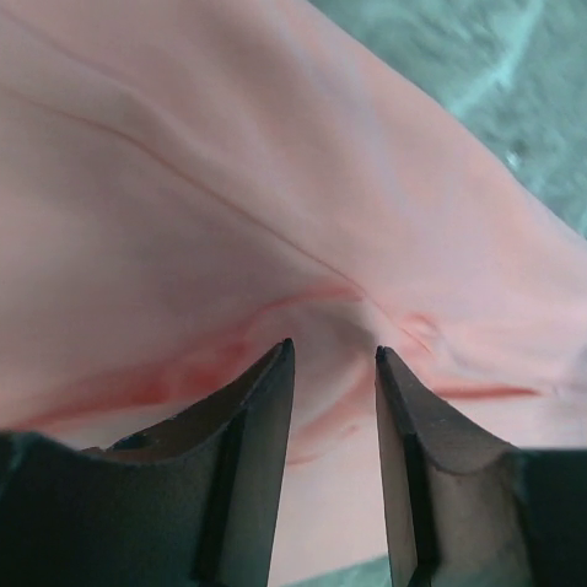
<question>Relative to the gripper, how far over to the left or right is the pink cloth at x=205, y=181 in cm?</question>
<answer>3.4 centimeters left</answer>
<question>Tool tip moves 1 centimeter along its heading. Still short of the pink cloth afterwards? Yes or no?</question>
<answer>yes</answer>
